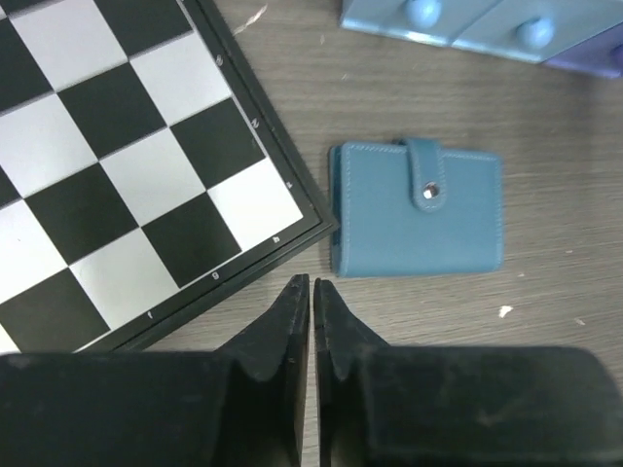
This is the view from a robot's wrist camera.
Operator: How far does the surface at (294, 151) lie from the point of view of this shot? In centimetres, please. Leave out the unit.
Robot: 22.1
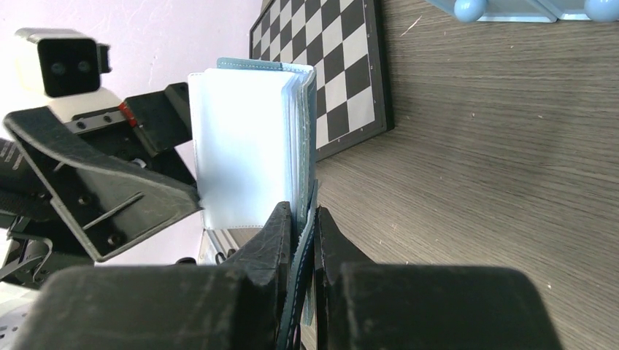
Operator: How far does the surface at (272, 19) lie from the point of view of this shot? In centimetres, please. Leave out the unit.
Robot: 51.1
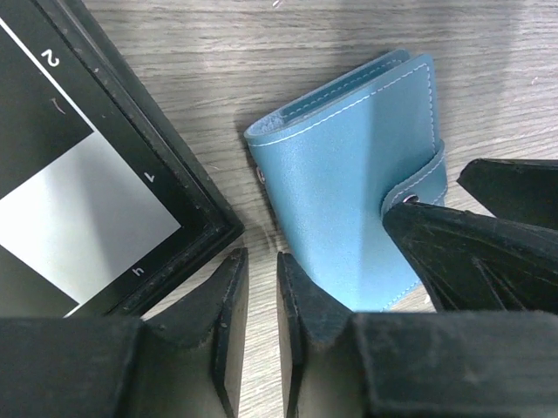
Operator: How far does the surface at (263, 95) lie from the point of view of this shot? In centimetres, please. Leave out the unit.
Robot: 13.1
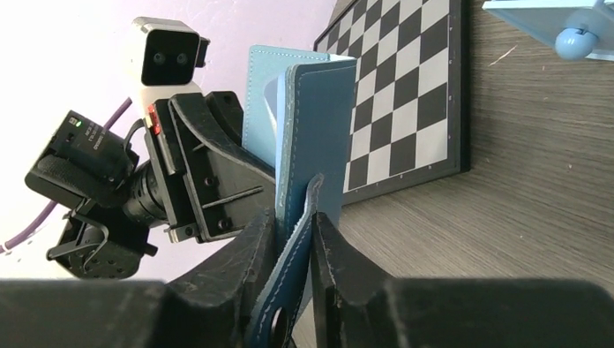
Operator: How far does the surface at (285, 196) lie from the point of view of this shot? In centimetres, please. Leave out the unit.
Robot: 13.1
